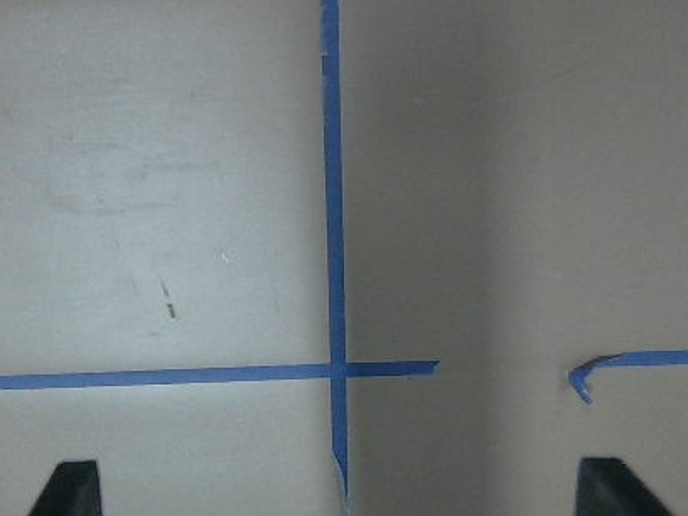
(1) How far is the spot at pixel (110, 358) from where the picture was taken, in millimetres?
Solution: Roughly 474 millimetres.
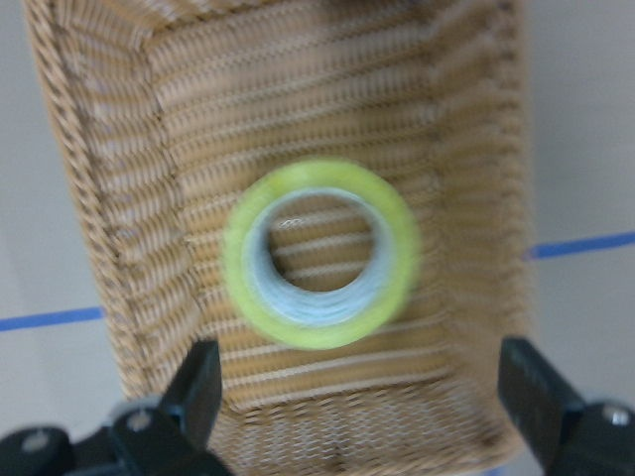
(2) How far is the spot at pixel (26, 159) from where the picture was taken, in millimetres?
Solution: Roughly 350 millimetres.
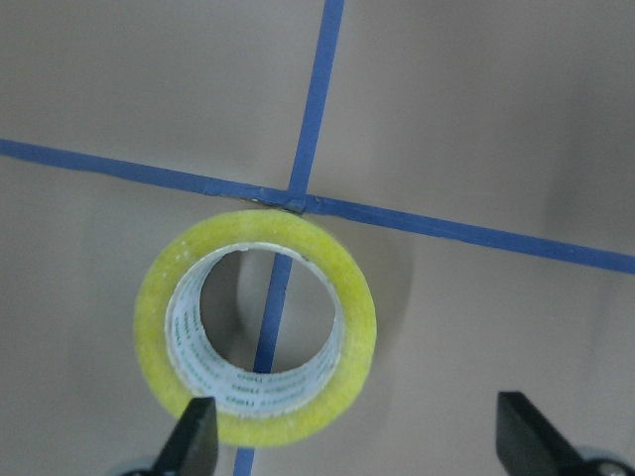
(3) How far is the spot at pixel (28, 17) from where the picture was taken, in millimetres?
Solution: Roughly 258 millimetres.
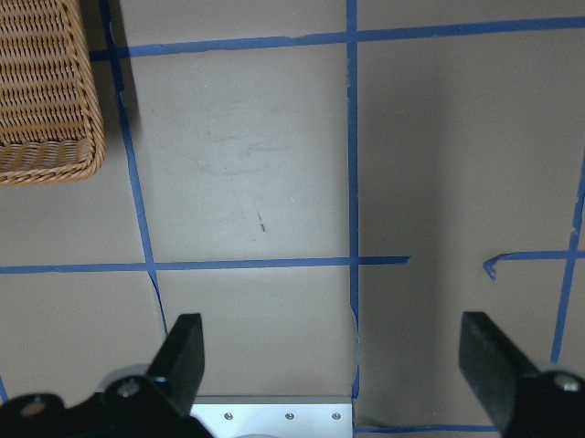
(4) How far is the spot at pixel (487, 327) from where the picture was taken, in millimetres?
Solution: Roughly 123 millimetres.
